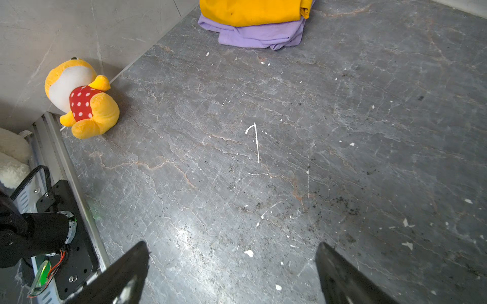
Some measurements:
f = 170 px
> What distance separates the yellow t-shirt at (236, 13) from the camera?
About 0.321 metres.
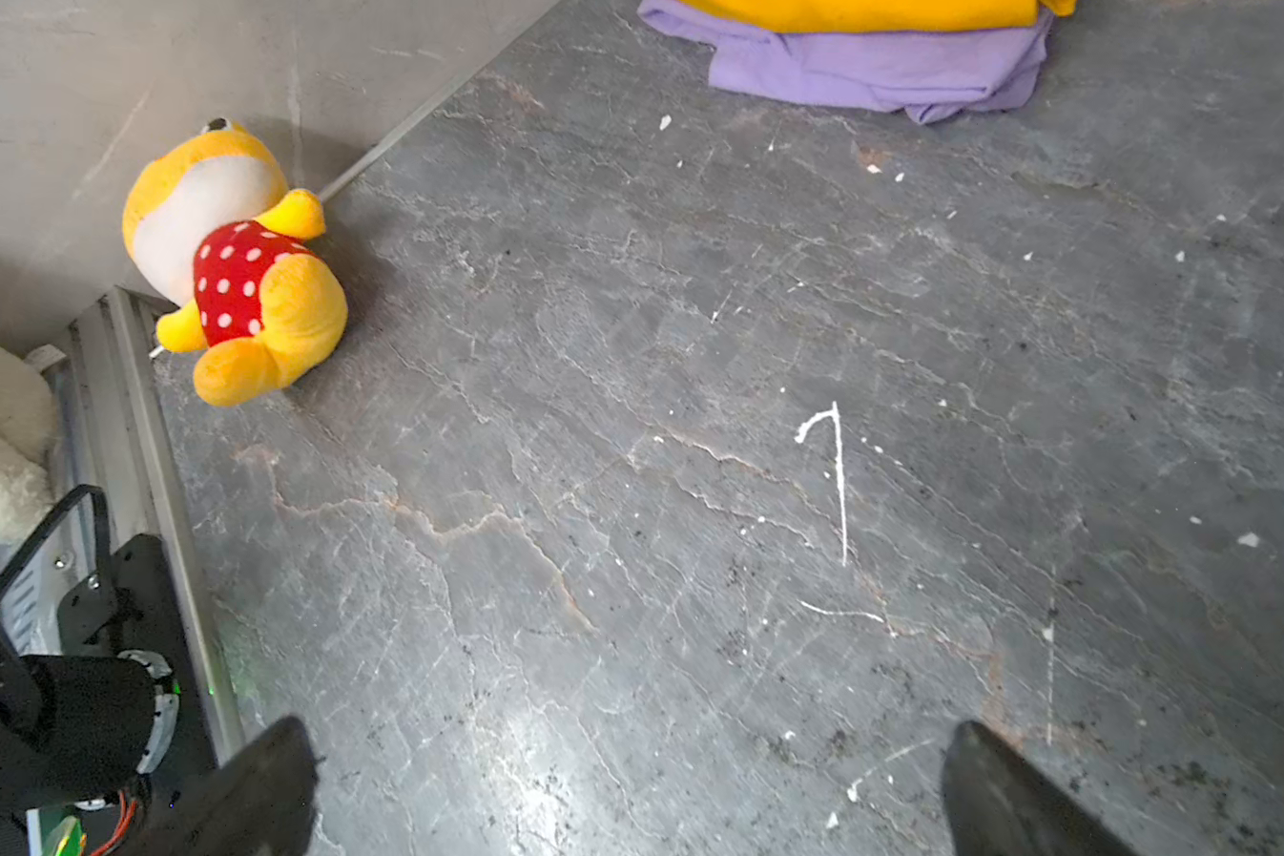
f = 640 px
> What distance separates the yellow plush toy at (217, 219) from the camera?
About 0.390 metres.
